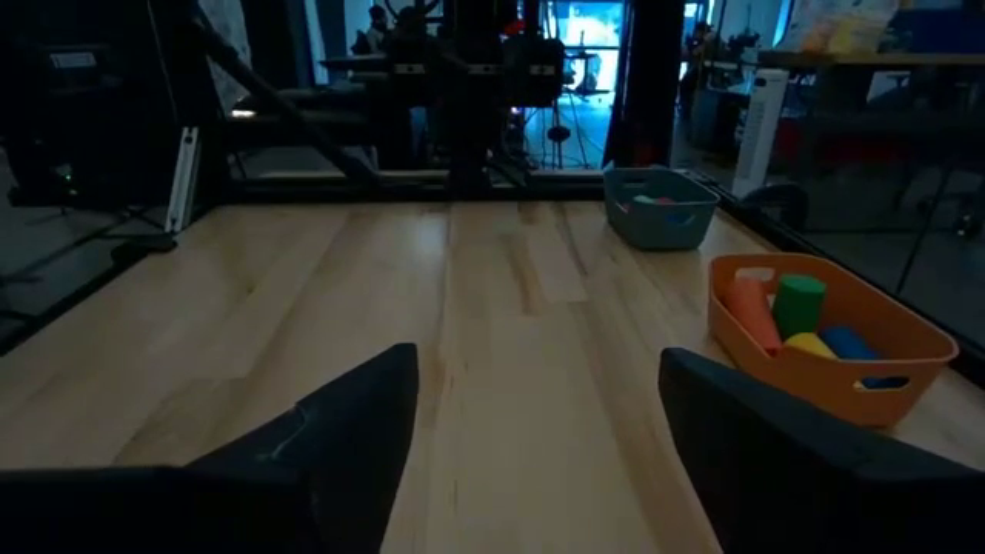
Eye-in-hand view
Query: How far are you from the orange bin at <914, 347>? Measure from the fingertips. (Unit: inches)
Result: 13 inches
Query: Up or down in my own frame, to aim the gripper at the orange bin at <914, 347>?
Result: down
